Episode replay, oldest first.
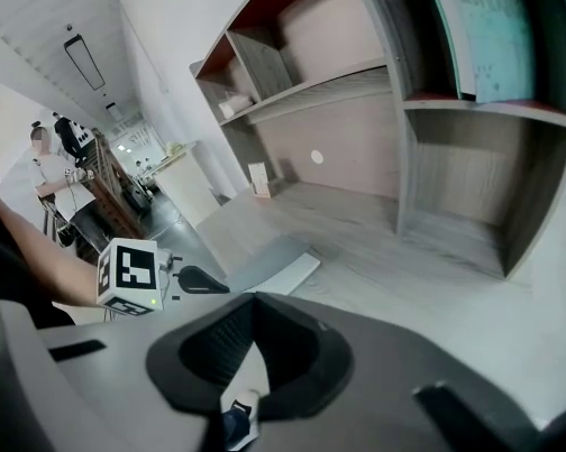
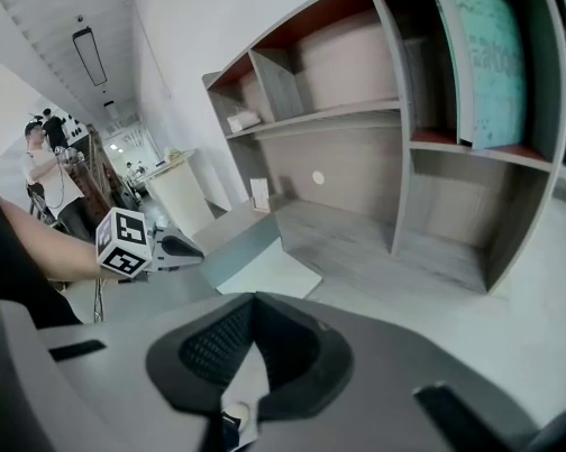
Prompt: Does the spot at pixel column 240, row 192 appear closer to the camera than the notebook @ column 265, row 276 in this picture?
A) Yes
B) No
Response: B)

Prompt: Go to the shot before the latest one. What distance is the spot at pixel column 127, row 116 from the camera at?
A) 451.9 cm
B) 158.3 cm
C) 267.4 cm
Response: C)

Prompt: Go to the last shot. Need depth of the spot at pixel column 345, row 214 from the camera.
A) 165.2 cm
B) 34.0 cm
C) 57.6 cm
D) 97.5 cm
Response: C)

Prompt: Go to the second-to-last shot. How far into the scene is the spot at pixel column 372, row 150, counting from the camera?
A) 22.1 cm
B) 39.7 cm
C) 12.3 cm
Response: B)

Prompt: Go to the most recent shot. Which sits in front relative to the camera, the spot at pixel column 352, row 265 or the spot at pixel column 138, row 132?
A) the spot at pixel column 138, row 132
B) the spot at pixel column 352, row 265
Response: B)

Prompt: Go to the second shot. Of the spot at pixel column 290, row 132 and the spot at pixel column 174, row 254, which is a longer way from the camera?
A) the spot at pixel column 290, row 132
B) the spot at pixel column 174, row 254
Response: A)

